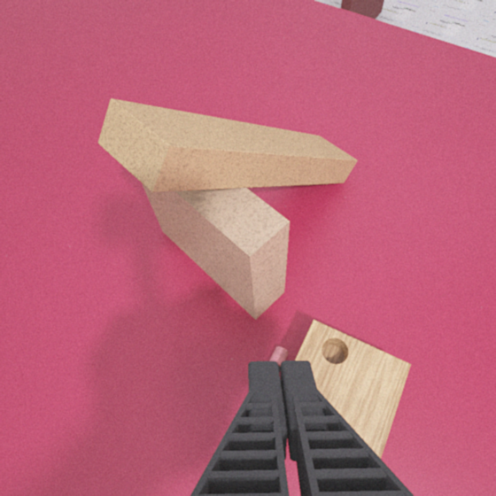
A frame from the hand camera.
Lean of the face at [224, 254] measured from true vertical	0°
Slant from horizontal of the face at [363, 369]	0°
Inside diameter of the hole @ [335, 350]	1.8cm
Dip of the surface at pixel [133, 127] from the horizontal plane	50°
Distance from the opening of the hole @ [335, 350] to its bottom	1.6cm
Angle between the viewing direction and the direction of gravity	30°
